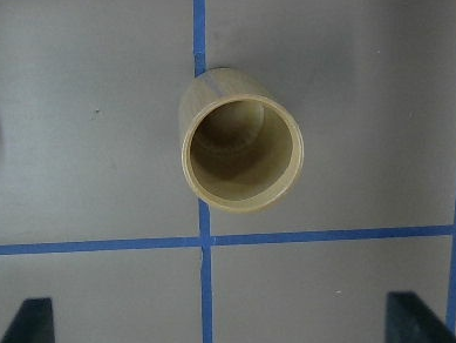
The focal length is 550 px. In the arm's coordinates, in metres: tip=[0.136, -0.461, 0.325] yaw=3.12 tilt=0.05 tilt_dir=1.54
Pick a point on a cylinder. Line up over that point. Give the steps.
Cylinder: at (242, 145)
Going straight down, the gripper lands at: (194, 147)
Offset right in the picture: about 0.045 m
Offset up in the picture: about -0.024 m
Picture right, in the arm's axes = (cos(yaw), sin(yaw)) = (cos(3.12), sin(3.12)) = (-1.000, 0.022)
Picture up, in the arm's axes = (-sin(yaw), cos(yaw)) = (-0.022, -1.000)
Move = offset right * picture right + offset up * picture up = 0.045 * (-1.000, 0.022) + (-0.024) * (-0.022, -1.000) = (-0.044, 0.025) m
New position = tip + move = (0.136, -0.461) + (-0.044, 0.025) = (0.092, -0.436) m
Distance to move = sqrt((-0.044)^2 + 0.025^2) = 0.051 m
Lined up already (within 0.02 m)? 0.051 >= 0.02, so no
